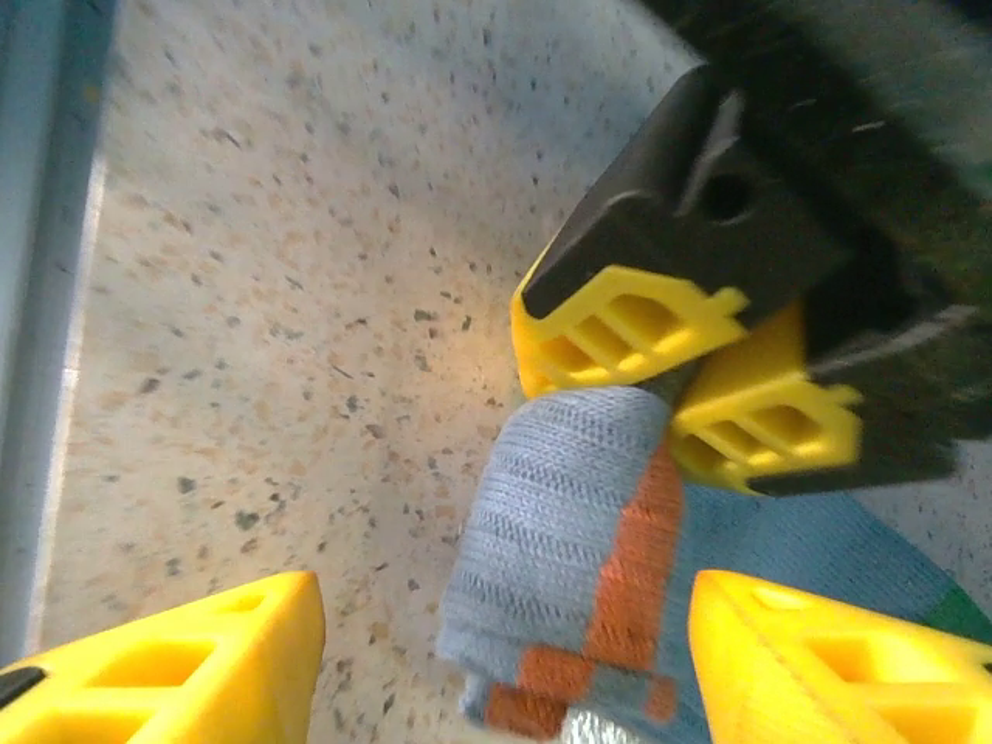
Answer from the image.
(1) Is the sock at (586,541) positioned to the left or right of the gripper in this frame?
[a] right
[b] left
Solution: a
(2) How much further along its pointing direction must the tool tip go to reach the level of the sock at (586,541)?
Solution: 0.012m
